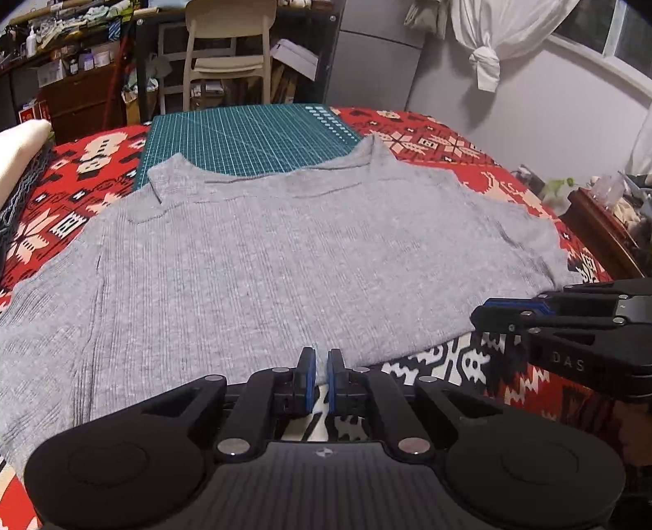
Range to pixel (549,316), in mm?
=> 137
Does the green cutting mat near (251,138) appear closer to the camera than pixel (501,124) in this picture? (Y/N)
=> Y
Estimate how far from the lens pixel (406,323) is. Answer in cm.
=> 19.0
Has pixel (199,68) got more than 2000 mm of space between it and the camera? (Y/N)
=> N
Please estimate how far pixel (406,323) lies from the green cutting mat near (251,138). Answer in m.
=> 0.304
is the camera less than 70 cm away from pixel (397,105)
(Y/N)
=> N
